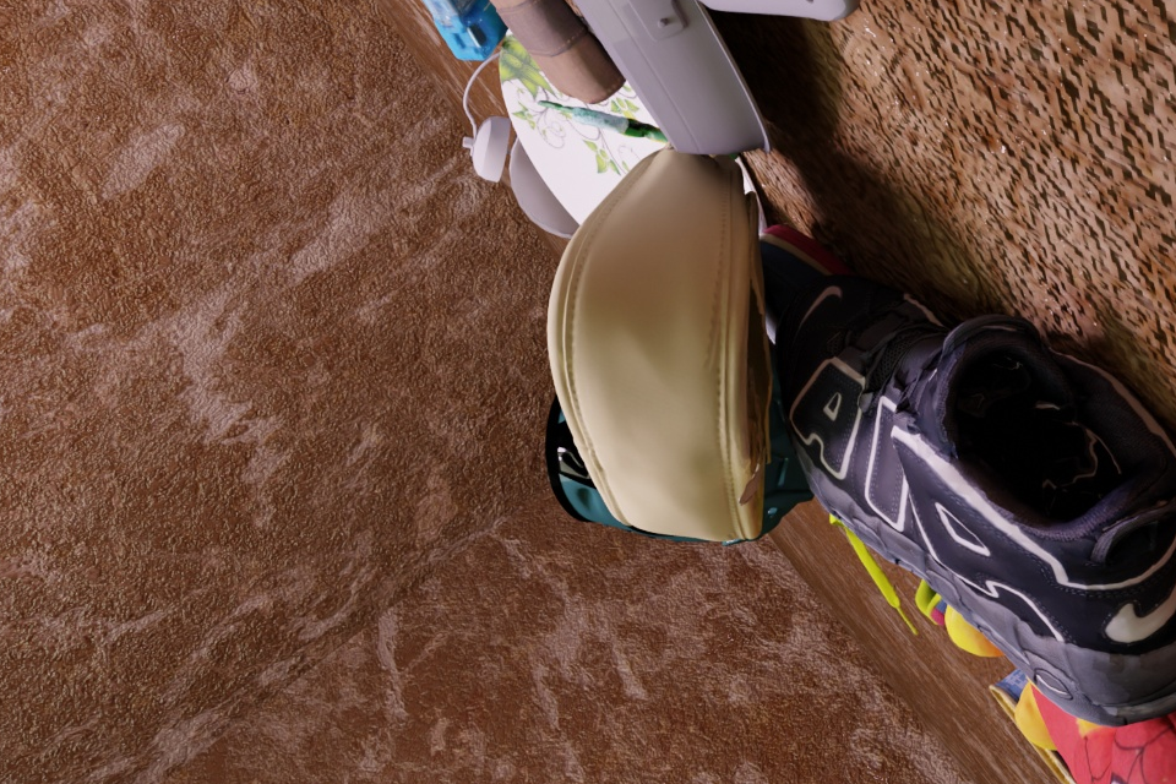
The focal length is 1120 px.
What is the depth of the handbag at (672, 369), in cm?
57.5
